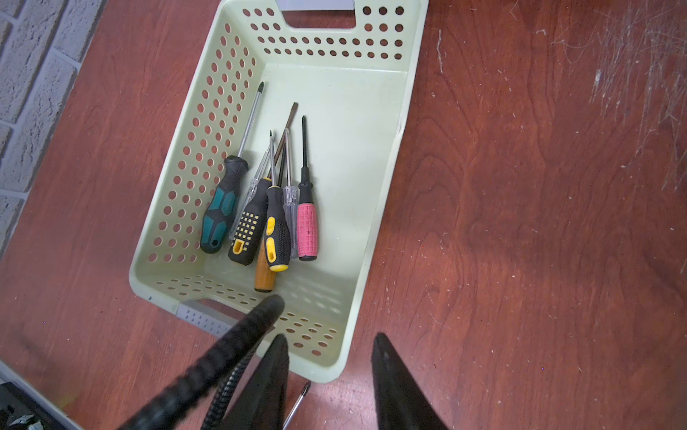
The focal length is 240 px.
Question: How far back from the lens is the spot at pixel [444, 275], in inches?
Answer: 9.0 inches

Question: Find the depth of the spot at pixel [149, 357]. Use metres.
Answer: 0.295 metres

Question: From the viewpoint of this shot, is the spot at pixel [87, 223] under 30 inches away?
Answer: Yes

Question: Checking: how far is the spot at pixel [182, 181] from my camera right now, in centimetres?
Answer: 25.1 centimetres

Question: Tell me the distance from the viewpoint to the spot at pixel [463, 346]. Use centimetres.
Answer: 21.5 centimetres

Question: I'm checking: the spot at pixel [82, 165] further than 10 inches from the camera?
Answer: Yes

